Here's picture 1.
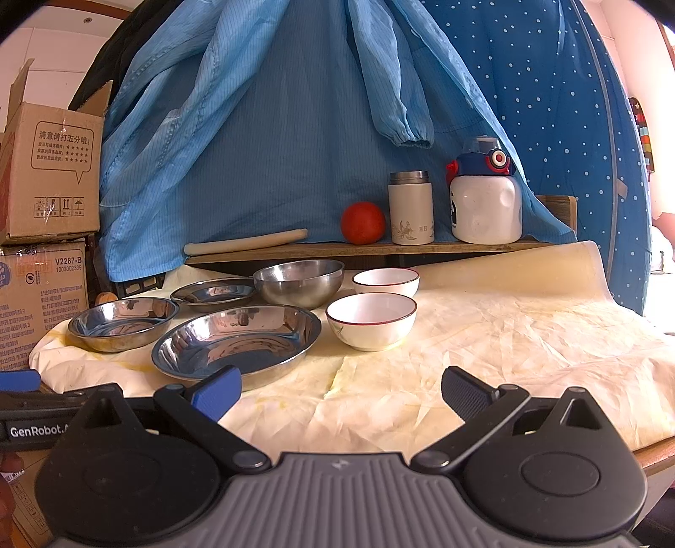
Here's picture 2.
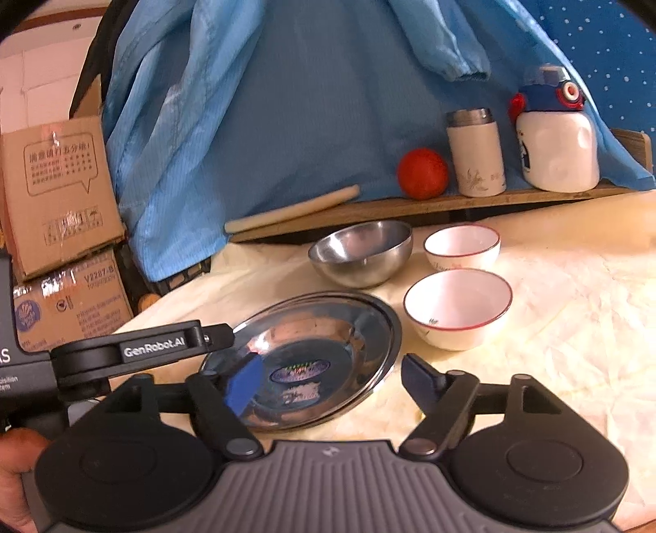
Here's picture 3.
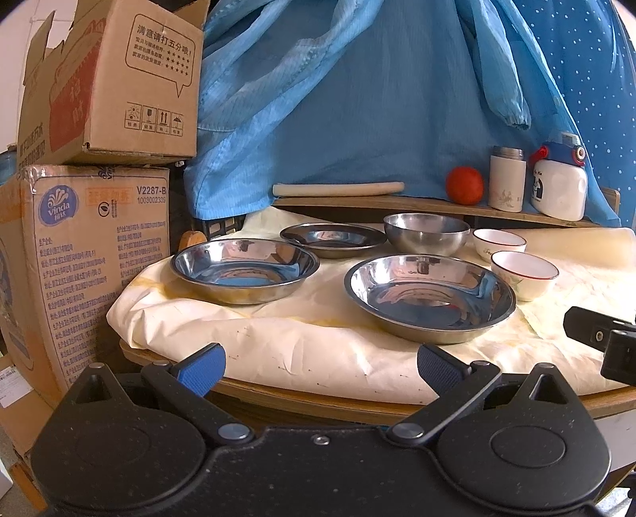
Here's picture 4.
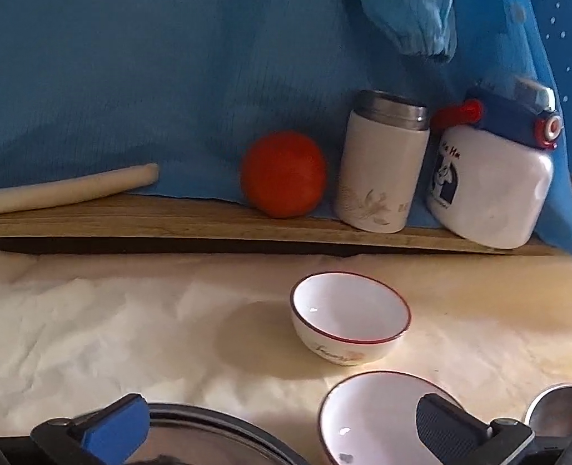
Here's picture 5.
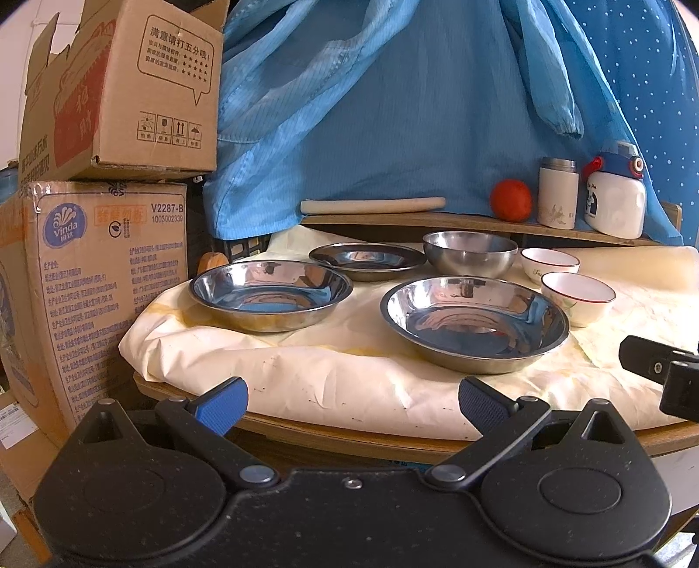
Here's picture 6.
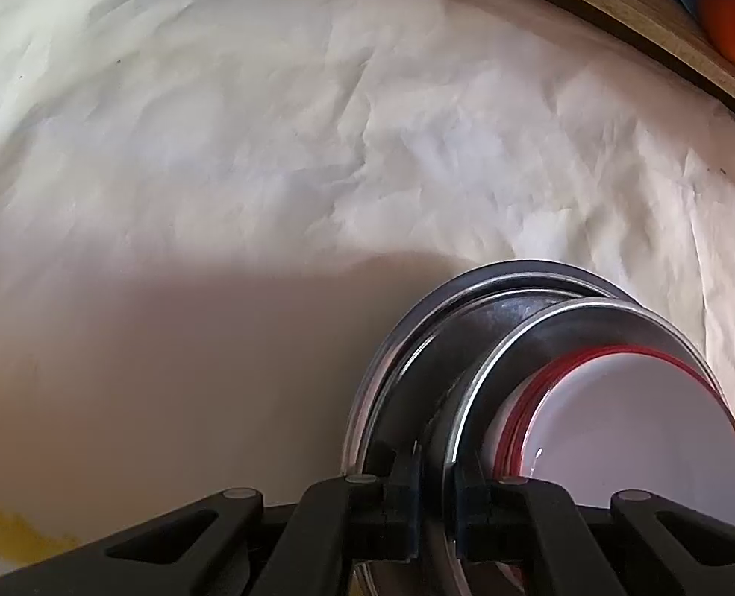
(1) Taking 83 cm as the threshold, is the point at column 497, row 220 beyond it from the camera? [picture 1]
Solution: no
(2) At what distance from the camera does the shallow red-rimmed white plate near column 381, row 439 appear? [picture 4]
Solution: Depth: 21.9 cm.
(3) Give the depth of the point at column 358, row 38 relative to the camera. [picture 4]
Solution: Roughly 31.3 cm from the viewpoint.
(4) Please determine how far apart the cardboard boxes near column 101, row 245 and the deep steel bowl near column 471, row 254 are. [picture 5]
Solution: 39.1 cm or so.
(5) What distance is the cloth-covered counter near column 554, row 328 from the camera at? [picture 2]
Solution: About 19.6 cm.
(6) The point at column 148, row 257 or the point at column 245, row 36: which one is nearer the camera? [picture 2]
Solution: Going with the point at column 245, row 36.
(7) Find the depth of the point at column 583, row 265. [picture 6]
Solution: Close to 24.7 cm.
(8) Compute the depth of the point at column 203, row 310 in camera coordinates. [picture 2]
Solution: It's roughly 40.5 cm from the lens.
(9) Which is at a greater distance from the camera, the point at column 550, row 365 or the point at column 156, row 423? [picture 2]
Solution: The point at column 550, row 365 is more distant.
